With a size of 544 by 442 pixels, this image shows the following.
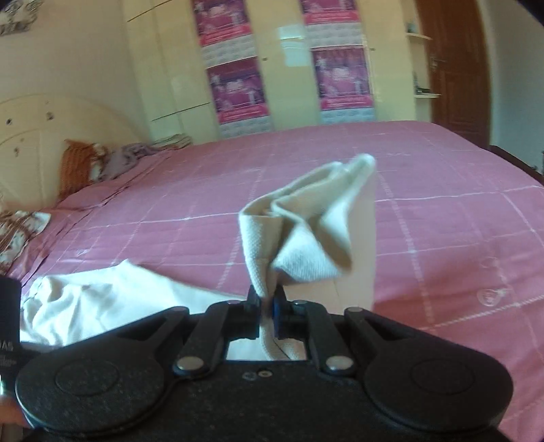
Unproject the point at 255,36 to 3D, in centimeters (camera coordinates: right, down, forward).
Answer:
(-8.4, -132.8, 135.5)

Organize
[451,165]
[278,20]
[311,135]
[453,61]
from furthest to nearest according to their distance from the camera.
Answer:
[453,61]
[278,20]
[311,135]
[451,165]

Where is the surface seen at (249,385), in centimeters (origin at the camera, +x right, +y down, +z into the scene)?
(-0.4, 3.5, 5.0)

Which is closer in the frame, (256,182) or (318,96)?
(256,182)

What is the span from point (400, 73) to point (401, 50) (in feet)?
0.608

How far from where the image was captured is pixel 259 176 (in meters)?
0.704

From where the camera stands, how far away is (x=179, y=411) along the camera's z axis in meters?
0.041

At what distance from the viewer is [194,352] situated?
6.1 cm

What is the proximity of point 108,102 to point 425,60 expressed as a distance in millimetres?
2585

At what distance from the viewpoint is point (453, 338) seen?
0.705 ft

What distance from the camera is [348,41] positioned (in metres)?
1.294

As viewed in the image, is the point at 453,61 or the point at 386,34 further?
the point at 453,61

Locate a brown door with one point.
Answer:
(452, 68)

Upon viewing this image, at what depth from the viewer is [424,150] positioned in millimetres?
680

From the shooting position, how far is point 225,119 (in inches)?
68.54

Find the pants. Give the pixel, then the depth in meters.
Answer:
[102,296], 0.372 meters

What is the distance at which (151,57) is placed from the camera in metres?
1.467

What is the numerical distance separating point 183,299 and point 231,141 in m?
1.089

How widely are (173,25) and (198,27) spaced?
8.16 inches
